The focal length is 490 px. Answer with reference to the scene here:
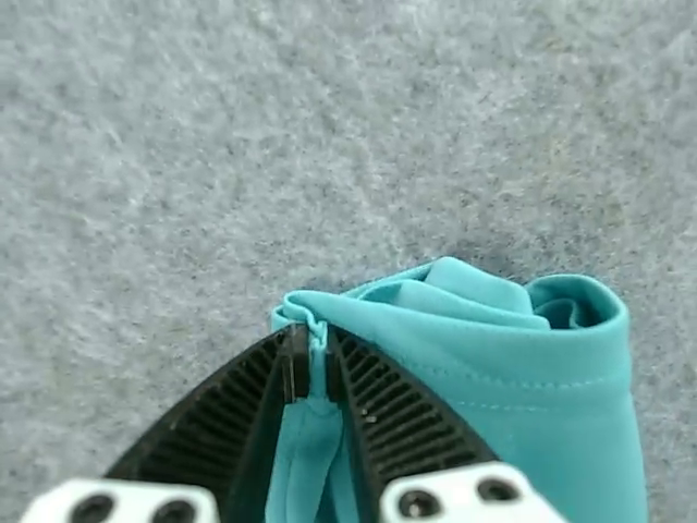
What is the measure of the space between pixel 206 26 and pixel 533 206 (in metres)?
0.09

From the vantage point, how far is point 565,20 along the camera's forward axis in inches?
4.63

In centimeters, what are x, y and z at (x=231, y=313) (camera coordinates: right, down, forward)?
(-2.8, 1.5, 13.0)

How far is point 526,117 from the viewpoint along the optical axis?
0.12m

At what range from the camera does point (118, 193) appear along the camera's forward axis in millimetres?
122

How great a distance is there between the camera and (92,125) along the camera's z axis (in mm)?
118

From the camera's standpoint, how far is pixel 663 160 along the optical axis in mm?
127

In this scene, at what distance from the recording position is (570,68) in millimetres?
120

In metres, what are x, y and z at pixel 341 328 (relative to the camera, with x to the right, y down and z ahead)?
(0.001, 0.017, 0.120)

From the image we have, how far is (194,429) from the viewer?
88 mm

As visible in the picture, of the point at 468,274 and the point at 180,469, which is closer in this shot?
the point at 180,469

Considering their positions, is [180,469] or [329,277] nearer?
[180,469]

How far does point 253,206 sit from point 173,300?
0.03 meters

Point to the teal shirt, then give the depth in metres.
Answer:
[512,360], 0.113 metres

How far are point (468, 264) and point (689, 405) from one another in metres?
0.09

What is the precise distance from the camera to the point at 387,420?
0.298 ft

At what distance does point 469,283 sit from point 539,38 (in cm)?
6.0

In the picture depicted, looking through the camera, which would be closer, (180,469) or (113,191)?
(180,469)
